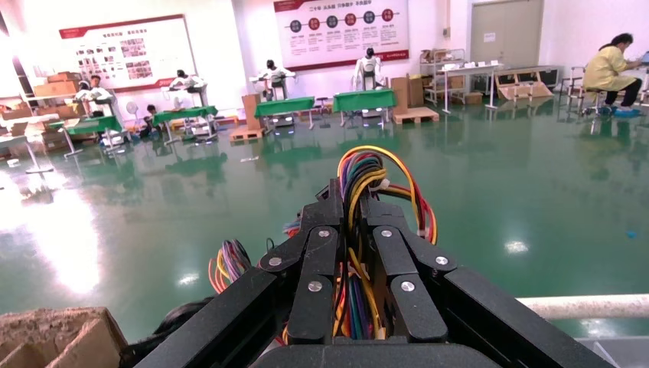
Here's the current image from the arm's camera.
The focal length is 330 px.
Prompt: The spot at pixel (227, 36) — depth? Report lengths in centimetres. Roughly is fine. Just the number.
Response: 612

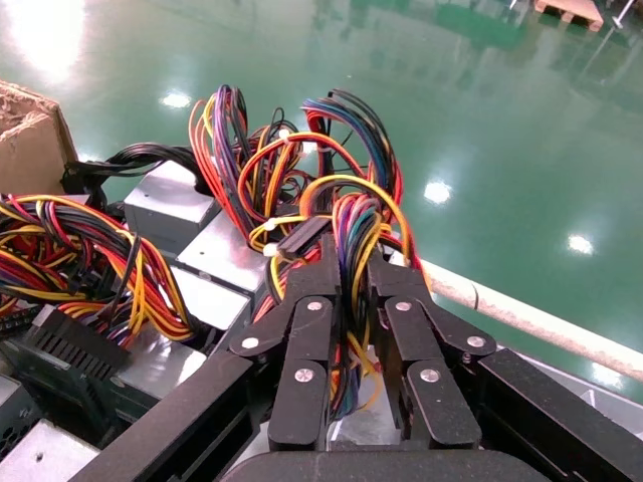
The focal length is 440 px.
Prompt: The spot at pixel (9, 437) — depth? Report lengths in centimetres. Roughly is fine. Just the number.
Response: 22

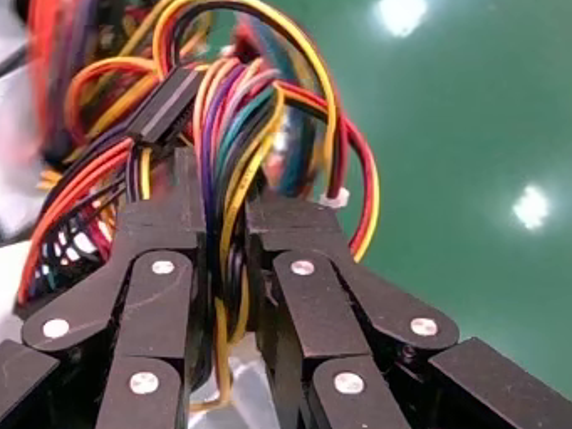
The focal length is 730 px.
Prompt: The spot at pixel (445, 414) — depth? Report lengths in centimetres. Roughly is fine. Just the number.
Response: 10

